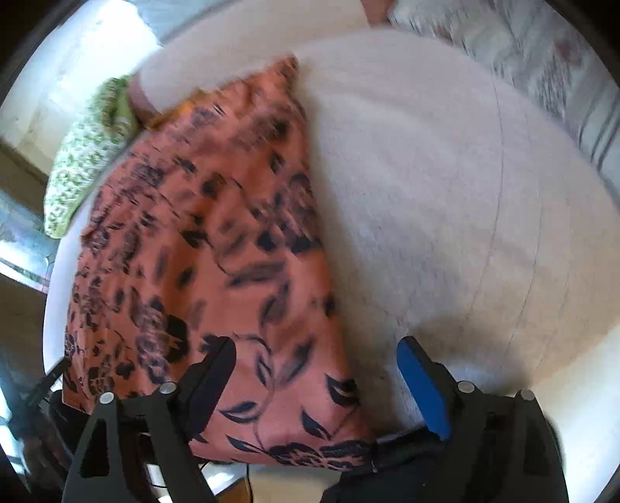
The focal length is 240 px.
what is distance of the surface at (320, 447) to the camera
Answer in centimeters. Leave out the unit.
10.9
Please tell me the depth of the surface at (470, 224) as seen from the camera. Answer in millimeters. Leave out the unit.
129
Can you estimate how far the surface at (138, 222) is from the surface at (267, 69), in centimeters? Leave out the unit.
31.3
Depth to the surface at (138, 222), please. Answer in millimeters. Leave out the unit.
229
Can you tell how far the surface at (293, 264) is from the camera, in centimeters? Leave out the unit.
14.5
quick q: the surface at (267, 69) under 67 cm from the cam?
Yes
